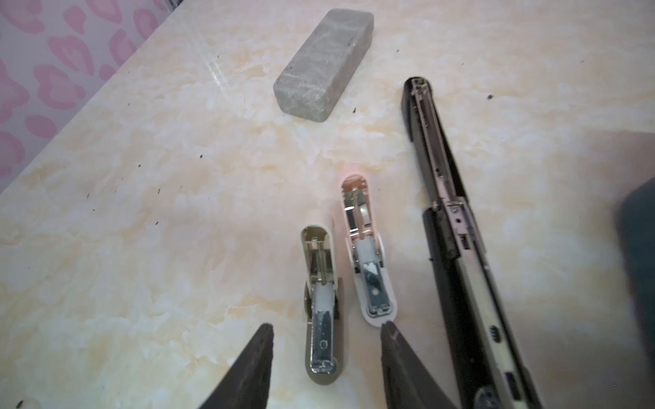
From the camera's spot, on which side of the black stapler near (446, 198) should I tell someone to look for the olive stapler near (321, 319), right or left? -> Left.
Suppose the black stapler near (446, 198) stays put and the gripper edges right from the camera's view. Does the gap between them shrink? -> Yes.
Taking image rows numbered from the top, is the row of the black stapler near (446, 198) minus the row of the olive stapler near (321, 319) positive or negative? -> Negative.
